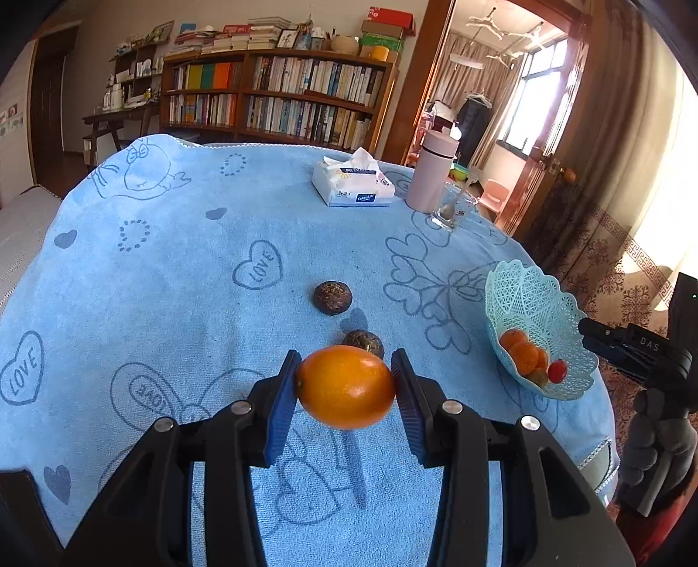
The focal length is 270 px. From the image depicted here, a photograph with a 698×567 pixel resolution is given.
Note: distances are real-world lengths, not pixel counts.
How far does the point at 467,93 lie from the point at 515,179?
2.150m

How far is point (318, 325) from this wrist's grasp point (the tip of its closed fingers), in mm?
136

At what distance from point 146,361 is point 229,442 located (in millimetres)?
189

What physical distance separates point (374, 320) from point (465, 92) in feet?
17.356

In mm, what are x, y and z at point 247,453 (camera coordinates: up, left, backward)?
(-47, 28, -62)

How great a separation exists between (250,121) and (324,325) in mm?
1591

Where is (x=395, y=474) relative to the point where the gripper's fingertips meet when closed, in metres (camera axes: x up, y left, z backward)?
(-0.111, -0.038, -0.040)

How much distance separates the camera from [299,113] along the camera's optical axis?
123.8 centimetres

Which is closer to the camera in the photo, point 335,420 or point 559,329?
point 335,420

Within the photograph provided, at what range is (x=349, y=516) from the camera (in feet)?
0.463

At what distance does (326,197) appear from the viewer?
41.9 centimetres

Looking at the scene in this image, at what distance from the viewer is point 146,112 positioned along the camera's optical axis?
1.211 meters

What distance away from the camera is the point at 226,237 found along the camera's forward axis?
1.024ft

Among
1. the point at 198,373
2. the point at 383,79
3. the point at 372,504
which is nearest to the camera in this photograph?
the point at 372,504

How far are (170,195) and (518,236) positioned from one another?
979mm

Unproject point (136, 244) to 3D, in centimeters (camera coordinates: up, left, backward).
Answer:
(5.4, 26.2, -25.7)

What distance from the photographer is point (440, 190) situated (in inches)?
18.28

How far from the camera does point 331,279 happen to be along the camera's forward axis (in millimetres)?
312

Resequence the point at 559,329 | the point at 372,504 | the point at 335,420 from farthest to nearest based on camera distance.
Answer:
1. the point at 559,329
2. the point at 372,504
3. the point at 335,420

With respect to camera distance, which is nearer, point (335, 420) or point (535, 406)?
point (335, 420)

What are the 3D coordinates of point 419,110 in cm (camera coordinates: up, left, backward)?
(98.7, -40.8, -122.1)

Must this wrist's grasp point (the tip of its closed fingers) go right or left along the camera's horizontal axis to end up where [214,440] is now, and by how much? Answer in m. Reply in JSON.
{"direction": "left", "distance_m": 0.037}

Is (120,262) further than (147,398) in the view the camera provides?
Yes

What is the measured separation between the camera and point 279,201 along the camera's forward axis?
39.8cm

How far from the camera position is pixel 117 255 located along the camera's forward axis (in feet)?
0.771

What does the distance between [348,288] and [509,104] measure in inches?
186.84

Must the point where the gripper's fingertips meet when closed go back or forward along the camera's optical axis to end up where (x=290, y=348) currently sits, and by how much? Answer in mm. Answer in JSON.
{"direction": "forward", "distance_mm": 106}
